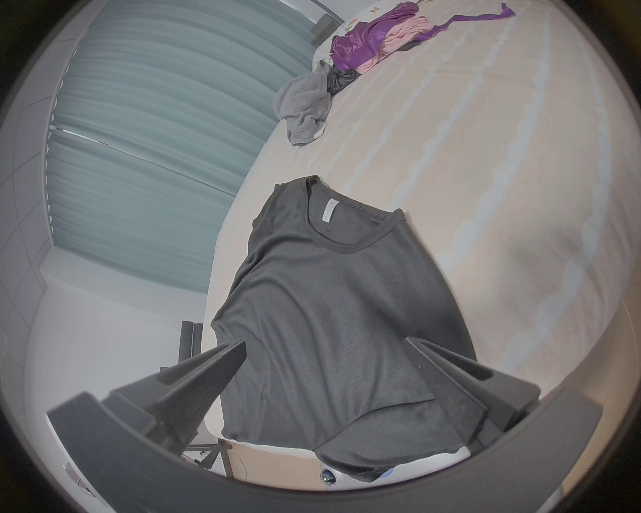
Pixel 296,325 or pixel 356,385: which one is farther away from the camera?
Answer:
pixel 296,325
In this picture, how far from the camera is pixel 393,406?
Answer:
9.4 centimetres
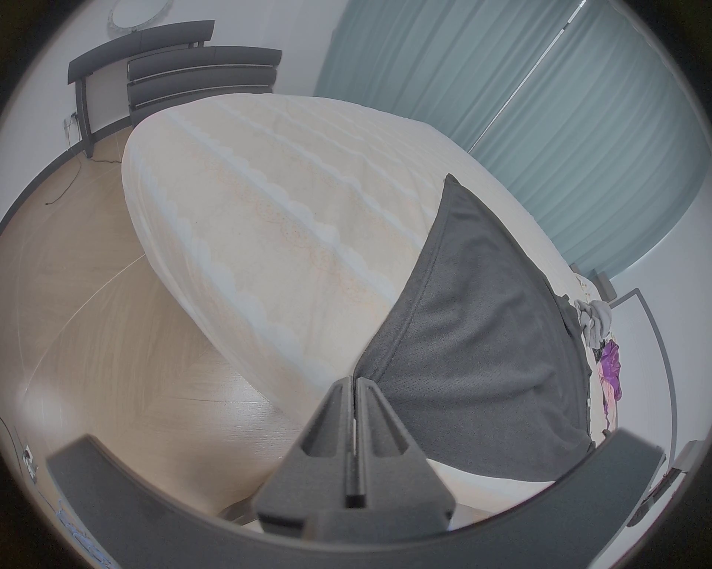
Pixel 464,243 or pixel 265,440: which one is farther away from the camera?
Answer:
pixel 265,440
In this picture, how far from the camera is pixel 442,198?
Answer:
26.4 centimetres
